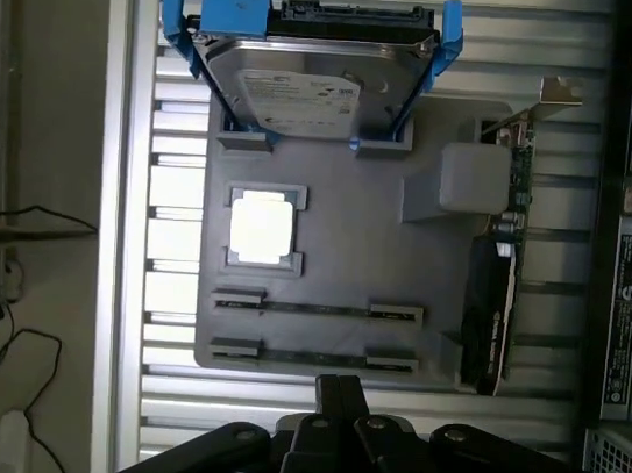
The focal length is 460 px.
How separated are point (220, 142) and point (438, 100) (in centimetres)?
15.6

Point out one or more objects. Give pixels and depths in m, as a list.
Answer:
- white label (298, 91): 0.231 m
- hard drive (391, 69): 0.198 m

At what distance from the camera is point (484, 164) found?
19.1cm

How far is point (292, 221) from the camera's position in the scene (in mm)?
318

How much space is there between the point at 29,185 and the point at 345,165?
1155mm

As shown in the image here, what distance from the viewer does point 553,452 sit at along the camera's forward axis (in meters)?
0.339

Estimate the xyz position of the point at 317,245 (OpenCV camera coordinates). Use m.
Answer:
(0.001, 0.007, 0.329)

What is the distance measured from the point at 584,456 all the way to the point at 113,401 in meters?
0.353

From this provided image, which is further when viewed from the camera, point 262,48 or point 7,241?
point 7,241

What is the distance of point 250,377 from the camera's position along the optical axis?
34.3cm

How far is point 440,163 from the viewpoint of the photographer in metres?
0.198

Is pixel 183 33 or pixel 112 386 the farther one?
pixel 112 386

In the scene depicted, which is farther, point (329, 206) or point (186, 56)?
point (329, 206)

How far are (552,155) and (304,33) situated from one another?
237mm

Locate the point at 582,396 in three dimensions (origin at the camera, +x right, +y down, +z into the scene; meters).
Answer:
(0.188, 0.113, 0.322)

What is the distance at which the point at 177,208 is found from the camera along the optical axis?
34.2 centimetres

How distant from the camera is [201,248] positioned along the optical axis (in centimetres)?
33.2

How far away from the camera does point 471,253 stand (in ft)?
0.974
